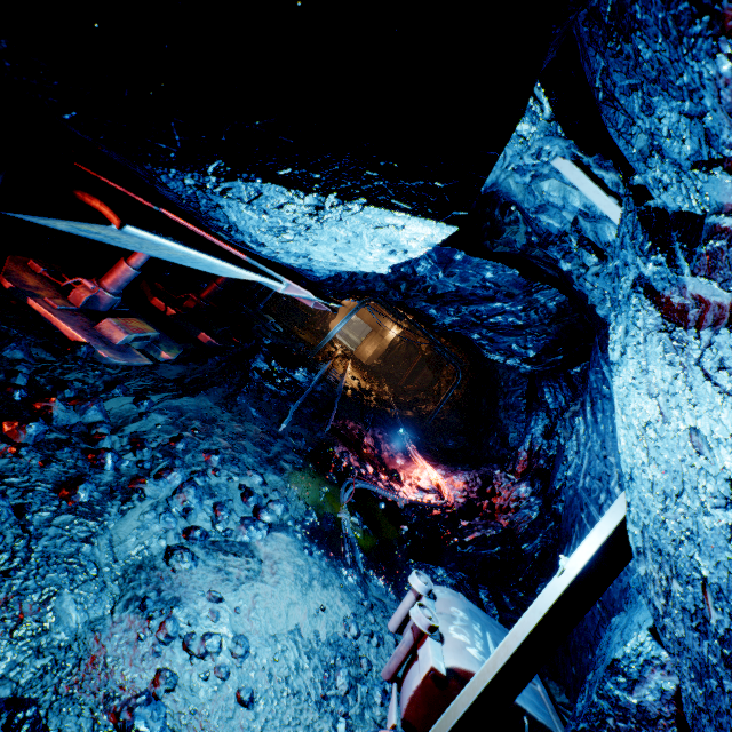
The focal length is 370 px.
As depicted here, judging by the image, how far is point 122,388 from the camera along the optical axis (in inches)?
161

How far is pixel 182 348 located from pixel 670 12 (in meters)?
6.34

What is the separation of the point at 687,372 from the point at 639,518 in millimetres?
938

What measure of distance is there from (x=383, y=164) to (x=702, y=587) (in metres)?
1.65

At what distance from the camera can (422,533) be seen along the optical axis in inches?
274

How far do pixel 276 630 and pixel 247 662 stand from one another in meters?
0.40

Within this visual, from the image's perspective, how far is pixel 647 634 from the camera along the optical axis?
2.19 m

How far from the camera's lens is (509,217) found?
4.52 meters

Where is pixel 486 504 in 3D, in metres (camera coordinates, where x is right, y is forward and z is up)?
(2.65, 8.02, -3.05)

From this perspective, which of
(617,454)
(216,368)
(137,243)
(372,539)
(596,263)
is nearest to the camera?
(137,243)

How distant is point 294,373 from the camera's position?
10.4m

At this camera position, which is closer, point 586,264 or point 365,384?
point 586,264

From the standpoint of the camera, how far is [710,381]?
37.4 inches

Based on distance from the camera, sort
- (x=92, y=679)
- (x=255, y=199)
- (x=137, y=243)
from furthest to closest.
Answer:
(x=92, y=679)
(x=137, y=243)
(x=255, y=199)

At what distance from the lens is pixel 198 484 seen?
3.76 metres

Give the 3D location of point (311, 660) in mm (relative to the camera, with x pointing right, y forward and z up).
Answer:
(-433, 2920, -2350)

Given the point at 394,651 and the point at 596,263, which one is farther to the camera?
the point at 394,651

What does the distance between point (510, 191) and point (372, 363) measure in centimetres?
2309

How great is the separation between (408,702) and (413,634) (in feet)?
1.50

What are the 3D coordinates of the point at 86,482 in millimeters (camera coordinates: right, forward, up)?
(-2067, 2705, -858)

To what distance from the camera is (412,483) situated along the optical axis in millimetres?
8250

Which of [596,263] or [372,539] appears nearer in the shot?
[596,263]

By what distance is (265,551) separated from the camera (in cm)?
369
